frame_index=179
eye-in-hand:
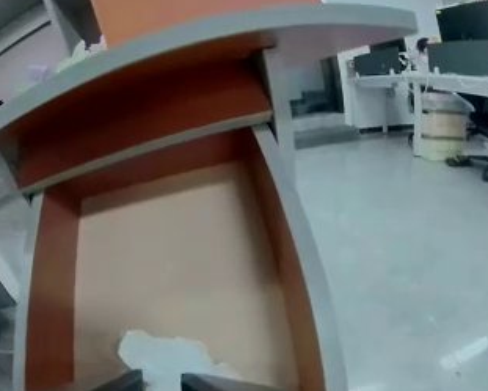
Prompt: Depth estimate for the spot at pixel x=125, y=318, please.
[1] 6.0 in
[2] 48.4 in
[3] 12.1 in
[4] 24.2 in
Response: 1

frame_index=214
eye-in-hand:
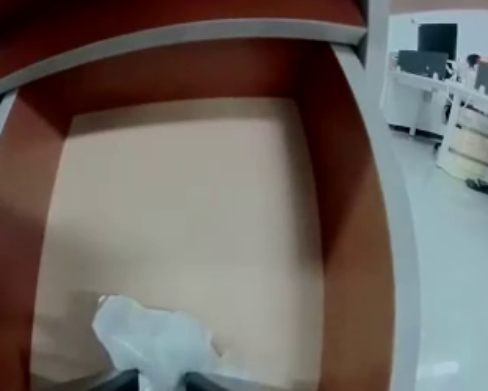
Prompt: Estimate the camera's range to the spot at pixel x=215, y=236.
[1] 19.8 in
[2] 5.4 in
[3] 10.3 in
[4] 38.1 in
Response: 2

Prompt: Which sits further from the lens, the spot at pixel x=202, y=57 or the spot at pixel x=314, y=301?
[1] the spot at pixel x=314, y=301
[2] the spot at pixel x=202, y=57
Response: 2

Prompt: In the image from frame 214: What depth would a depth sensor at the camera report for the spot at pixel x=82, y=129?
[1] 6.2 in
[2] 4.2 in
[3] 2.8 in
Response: 1

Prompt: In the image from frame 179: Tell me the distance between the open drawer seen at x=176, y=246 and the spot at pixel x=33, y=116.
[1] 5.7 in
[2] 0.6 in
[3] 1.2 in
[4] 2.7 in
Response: 1

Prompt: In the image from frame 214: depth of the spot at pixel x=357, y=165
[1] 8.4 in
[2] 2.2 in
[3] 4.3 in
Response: 3

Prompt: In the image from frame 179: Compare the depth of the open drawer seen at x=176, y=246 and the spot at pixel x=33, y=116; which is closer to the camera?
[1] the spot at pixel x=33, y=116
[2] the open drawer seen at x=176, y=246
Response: 1

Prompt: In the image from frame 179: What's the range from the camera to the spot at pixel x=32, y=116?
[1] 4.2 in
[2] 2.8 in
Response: 1

